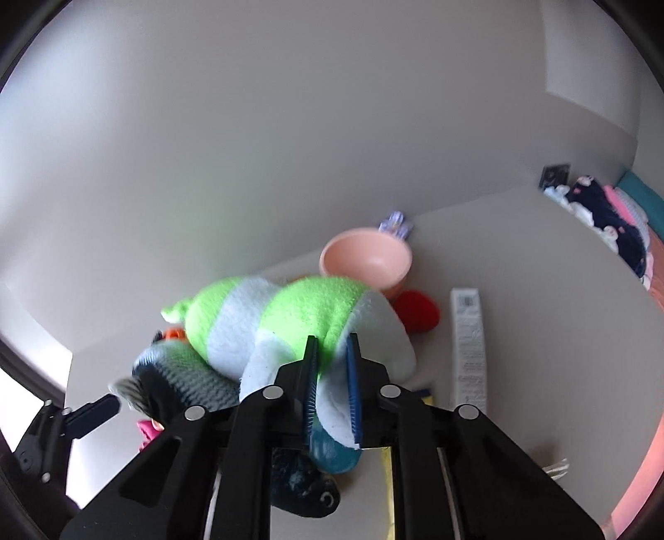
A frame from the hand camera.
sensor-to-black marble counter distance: not in view
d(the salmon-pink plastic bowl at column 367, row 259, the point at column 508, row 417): 212 millimeters
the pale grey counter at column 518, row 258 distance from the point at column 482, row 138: 179 millimeters
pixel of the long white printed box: column 469, row 344
